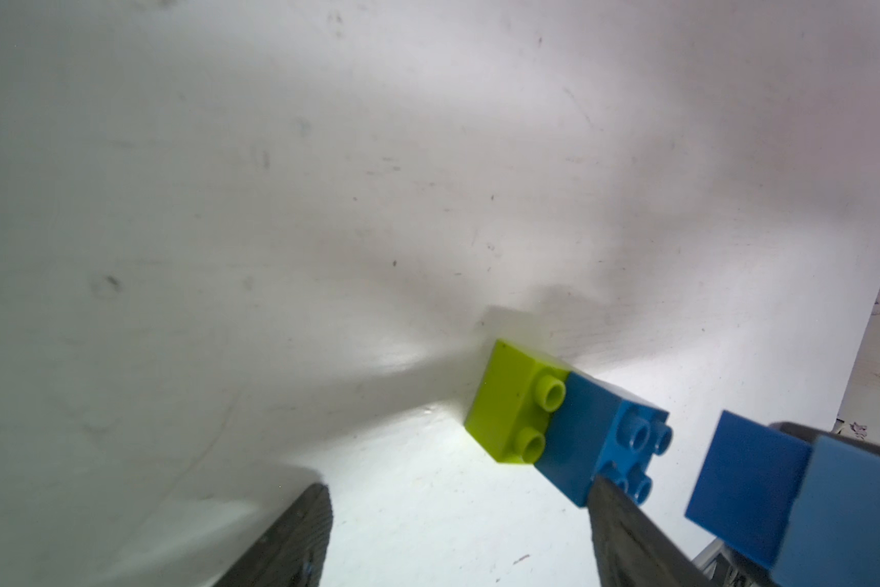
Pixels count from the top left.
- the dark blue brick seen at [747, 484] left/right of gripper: Right
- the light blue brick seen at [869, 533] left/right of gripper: Right
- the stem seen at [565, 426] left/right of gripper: Right
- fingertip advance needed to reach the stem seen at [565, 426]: 0.6 in
